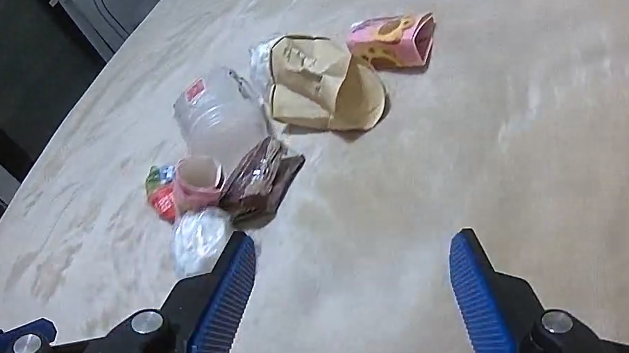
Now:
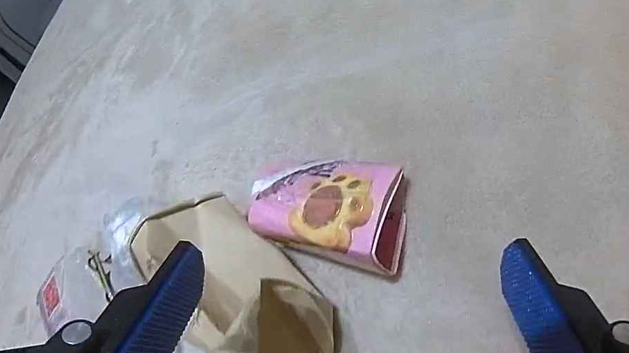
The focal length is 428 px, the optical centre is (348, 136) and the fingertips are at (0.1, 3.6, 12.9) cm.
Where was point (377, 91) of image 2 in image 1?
[423, 0]
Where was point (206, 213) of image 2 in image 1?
[319, 43]
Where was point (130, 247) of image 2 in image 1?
[270, 53]
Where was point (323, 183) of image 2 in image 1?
[390, 20]
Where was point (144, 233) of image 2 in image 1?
[283, 41]
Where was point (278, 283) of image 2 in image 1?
[359, 65]
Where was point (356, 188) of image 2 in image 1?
[407, 18]
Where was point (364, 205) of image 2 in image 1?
[411, 22]
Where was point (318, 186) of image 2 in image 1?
[388, 21]
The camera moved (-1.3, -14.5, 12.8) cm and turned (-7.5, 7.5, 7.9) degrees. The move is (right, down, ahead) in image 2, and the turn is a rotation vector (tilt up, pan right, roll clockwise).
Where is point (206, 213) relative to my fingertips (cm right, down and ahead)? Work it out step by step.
Same point in image 1: (319, 43)
Lens distortion: small
Without the rotation = (319, 43) rotated by (7.5, -7.5, -7.9) degrees = (242, -11)
Shift in y = -11 - 213 = -224 px
Pixels from centre = -11 - 136 = -147 px
Depth = (focal length * move down - pixels from centre * move ahead) / shift = (428 * (-14.5) - (-147) * 12.8) / (-224) = (-6206 - (-1881.6)) / (-224) = -4324.4 / (-224) = 19.3 cm
Right of the camera: about -6.7 cm
Down from the camera: about 3.7 cm
Offset = (right, down, depth) - fingertips = (-6.7, 3.7, 19.3) - (0.1, 3.6, 12.9) = (-6.8, 0.1, 6.4) cm
Would the fingertips close on that exact spot? no
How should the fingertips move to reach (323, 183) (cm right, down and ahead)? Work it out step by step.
Same point in image 1: (390, 20)
Lens distortion: small
Without the rotation = (390, 20) rotated by (7.5, -7.5, -7.9) degrees = (314, -43)
Shift in y = -43 - 183 = -226 px
Pixels from centre = -43 - 136 = -179 px
Depth = (focal length * move down - pixels from centre * move ahead) / shift = (428 * (-14.5) - (-179) * 12.8) / (-226) = (-6206 - (-2291.2)) / (-226) = -3914.8 / (-226) = 17.3 cm
Right of the camera = (x - centre x) * depth / focal length = (323 - 348) * 17.3 / 428 = -1.0 cm
Down from the camera = (y - centre y) * depth / focal length = (183 - 136) * 17.3 / 428 = 1.9 cm
Offset = (right, down, depth) - fingertips = (-1.0, 1.9, 17.3) - (0.1, 3.6, 12.9) = (-1.1, -1.7, 4.4) cm
Would the fingertips close on that exact spot? no
